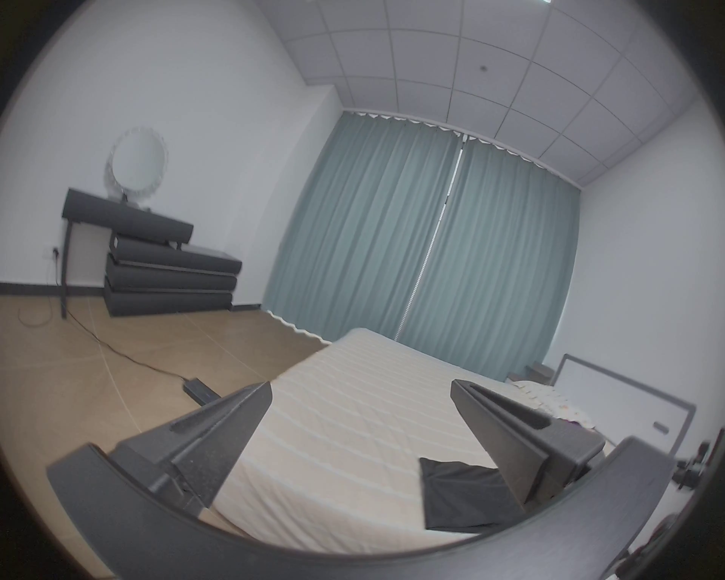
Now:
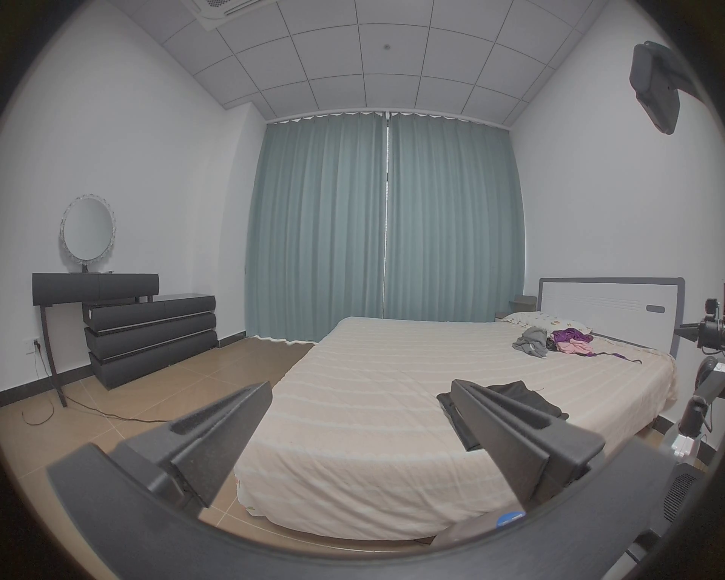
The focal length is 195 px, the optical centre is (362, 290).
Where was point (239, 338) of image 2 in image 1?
[252, 308]
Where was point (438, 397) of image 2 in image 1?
[420, 460]
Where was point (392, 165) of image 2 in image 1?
[455, 189]
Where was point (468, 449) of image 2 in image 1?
[427, 527]
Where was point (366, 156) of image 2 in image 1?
[431, 172]
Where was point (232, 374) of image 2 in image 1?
[232, 343]
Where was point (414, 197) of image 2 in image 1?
[467, 229]
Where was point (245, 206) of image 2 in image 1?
[299, 186]
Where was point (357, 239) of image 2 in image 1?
[396, 253]
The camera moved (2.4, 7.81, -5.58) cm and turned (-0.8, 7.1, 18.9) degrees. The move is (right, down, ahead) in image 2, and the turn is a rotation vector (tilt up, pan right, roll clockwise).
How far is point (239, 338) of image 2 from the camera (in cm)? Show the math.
Match in image 1: (252, 308)
Lens distortion: too large to triangulate
Estimated depth ≈ 203.1 cm
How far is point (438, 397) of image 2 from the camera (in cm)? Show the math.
Match in image 1: (420, 460)
Lens distortion: too large to triangulate
Estimated depth ≈ 49.4 cm
